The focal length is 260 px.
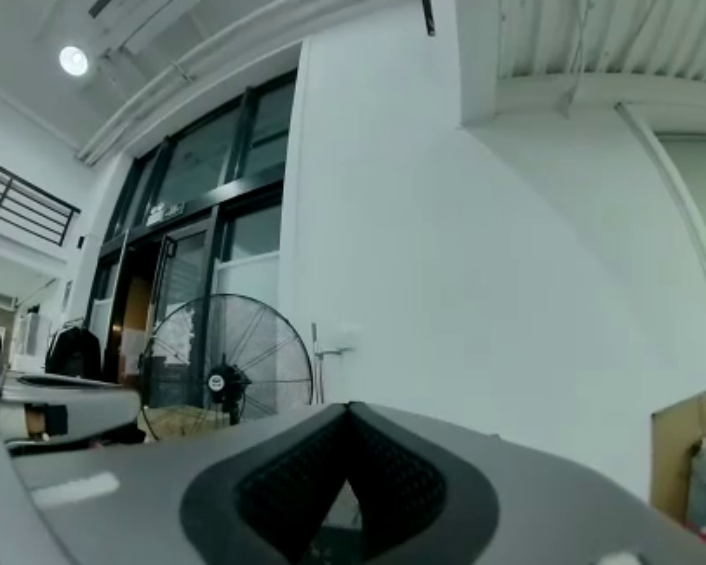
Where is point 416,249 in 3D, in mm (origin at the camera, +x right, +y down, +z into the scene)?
(291, -152, 1183)

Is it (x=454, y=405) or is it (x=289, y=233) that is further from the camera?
(x=289, y=233)

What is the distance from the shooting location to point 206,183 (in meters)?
2.527

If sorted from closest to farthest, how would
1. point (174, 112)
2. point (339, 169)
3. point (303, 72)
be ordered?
point (339, 169) < point (303, 72) < point (174, 112)

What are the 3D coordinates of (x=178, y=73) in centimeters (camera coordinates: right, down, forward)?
(-229.8, -273.1, 250.9)

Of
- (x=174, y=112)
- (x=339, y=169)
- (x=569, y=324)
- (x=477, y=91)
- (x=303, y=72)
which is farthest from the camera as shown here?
(x=174, y=112)

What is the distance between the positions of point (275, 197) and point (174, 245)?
3.994 feet

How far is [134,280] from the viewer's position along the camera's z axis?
2.550m

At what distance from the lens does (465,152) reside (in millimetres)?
1241

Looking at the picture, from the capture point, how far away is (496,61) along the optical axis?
0.926 m

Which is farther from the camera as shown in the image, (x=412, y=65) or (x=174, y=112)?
(x=174, y=112)

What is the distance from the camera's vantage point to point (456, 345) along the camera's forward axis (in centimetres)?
101.4

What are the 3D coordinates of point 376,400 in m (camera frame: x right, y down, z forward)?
(0.099, 0.499, 1.054)

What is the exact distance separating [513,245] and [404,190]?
59.5 cm

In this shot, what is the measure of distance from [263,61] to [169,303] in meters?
2.838

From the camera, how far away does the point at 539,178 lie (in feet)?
3.533

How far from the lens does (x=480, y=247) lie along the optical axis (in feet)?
3.566

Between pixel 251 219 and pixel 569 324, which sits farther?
pixel 251 219

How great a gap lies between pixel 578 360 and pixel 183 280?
2.743m

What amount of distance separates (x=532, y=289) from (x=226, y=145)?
10.365 ft

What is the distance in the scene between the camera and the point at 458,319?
3.412 ft

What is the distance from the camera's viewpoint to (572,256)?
3.091 ft

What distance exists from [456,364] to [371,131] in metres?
1.385
